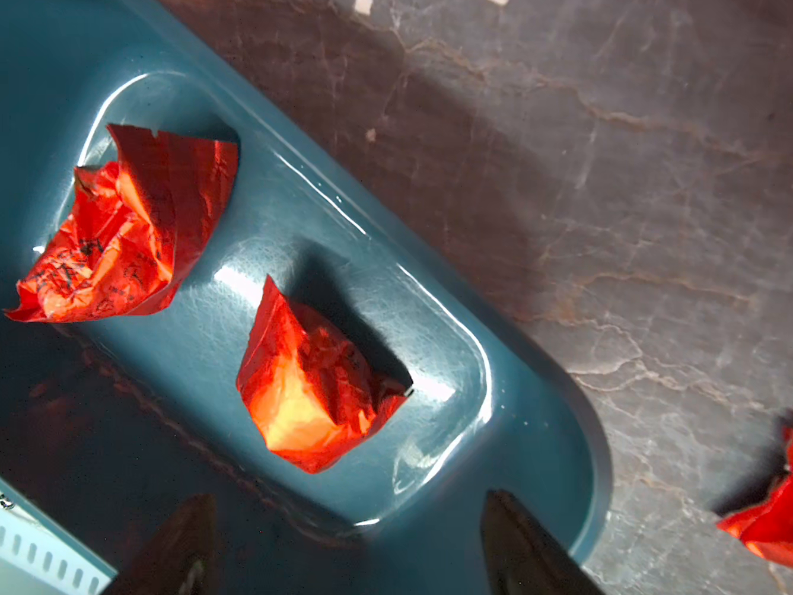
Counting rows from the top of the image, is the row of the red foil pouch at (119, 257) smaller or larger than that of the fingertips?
smaller
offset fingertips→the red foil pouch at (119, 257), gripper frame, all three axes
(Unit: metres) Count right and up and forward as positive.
-0.084, 0.032, 0.075
